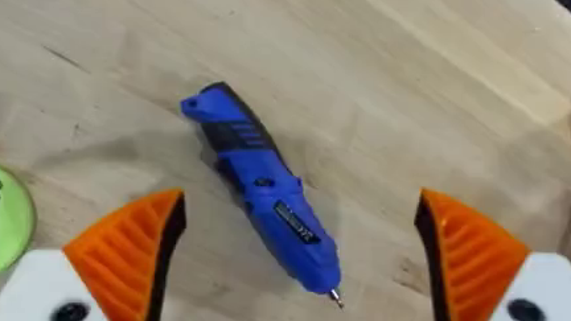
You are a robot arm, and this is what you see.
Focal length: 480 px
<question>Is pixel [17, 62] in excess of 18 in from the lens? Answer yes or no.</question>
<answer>No</answer>
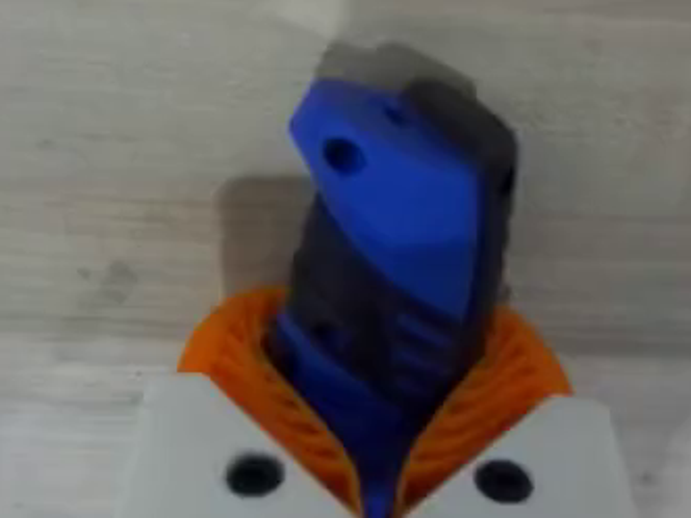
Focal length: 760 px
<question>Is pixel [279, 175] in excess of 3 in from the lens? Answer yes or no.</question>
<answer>Yes</answer>
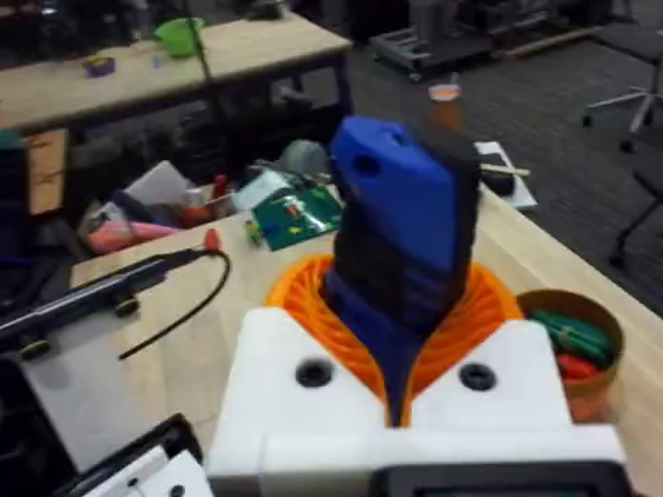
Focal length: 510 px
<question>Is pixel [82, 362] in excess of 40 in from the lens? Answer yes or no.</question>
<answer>No</answer>
